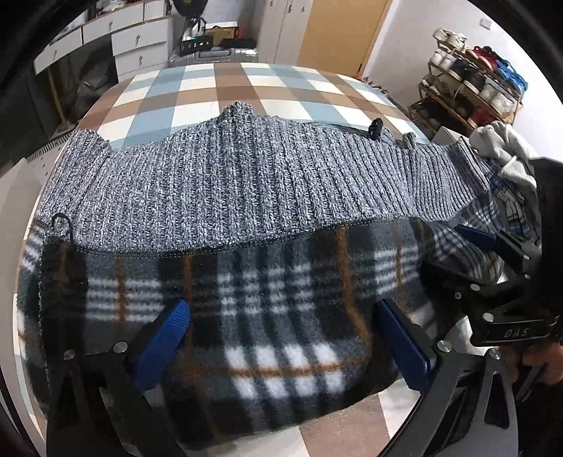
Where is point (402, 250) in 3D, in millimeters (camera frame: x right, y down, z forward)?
(74, 8, 120)

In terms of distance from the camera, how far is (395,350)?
0.082m

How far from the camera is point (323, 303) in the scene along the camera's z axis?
0.107 m

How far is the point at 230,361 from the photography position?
86 millimetres

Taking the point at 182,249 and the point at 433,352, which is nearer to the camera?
the point at 433,352

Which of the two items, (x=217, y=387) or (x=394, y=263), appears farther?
(x=394, y=263)

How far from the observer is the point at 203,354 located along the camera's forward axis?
0.281 ft

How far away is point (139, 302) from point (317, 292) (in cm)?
9.5

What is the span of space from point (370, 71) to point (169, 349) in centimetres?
251.6

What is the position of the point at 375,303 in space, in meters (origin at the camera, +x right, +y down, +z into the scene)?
(0.051, 0.037, 0.108)

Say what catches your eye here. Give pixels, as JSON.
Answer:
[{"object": "plaid-and-knit garment", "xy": [246, 218]}, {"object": "checked tabletop", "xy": [225, 91]}]

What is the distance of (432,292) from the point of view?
0.123 m

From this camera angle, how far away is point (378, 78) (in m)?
1.578

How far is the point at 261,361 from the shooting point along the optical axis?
89 millimetres

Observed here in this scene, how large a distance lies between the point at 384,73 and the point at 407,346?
7.666 feet

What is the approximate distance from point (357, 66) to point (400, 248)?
234.5 cm

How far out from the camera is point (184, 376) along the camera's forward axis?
0.078 m

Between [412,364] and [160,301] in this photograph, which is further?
[160,301]
